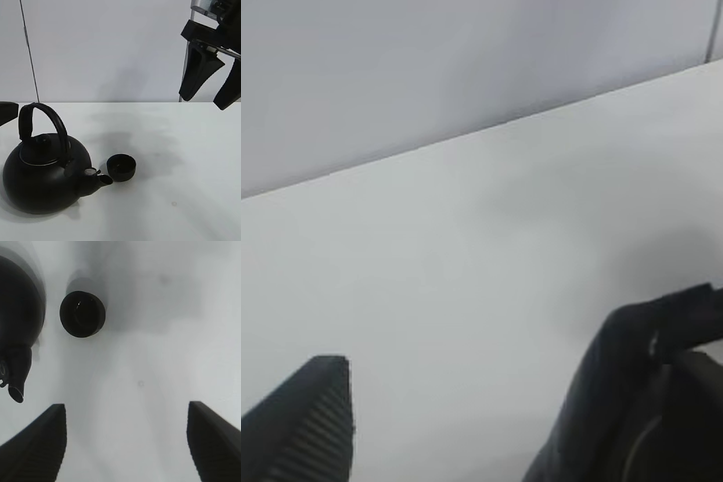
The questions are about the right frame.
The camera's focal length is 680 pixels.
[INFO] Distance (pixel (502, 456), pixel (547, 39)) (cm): 30.3
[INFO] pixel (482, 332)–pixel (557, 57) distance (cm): 24.1
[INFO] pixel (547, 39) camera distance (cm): 48.3
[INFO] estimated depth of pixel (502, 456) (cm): 29.6
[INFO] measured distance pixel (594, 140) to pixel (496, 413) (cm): 22.9
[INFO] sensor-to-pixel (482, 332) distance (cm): 34.8
